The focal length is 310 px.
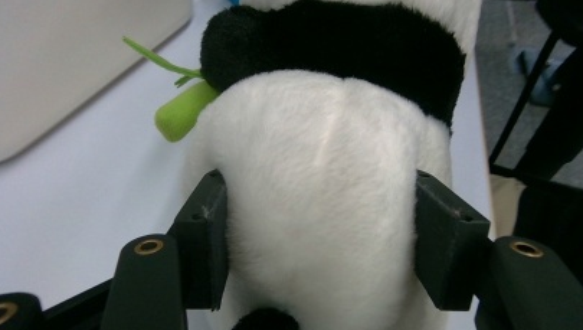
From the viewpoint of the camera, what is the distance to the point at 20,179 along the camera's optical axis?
0.229 meters

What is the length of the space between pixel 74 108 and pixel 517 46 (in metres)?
1.601

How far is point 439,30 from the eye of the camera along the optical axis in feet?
0.429

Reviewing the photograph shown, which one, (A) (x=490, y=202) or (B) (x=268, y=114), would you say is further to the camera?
(A) (x=490, y=202)

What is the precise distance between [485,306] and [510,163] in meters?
1.171

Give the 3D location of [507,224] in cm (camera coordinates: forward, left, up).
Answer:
(34.2, -23.6, -6.5)

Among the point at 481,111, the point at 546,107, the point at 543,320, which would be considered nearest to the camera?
the point at 543,320

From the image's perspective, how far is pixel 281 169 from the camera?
8.5cm

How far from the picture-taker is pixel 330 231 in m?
0.082

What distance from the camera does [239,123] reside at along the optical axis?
9.6 centimetres

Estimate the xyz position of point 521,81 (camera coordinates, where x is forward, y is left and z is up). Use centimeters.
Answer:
(120.9, -88.9, 32.2)

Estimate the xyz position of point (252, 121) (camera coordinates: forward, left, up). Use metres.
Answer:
(0.094, 0.012, 0.013)

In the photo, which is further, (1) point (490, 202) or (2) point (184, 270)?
(1) point (490, 202)

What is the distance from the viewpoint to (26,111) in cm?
22.3

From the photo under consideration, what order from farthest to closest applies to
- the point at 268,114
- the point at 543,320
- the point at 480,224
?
the point at 268,114 → the point at 480,224 → the point at 543,320

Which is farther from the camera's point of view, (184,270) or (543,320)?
(184,270)

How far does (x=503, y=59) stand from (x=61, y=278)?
1552 millimetres

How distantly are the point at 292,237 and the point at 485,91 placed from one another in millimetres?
1357

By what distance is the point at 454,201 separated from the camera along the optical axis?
0.079 meters

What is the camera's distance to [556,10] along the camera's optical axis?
0.971 ft

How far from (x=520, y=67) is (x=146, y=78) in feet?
4.770

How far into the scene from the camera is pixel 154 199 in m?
0.221

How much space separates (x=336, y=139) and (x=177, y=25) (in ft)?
0.922
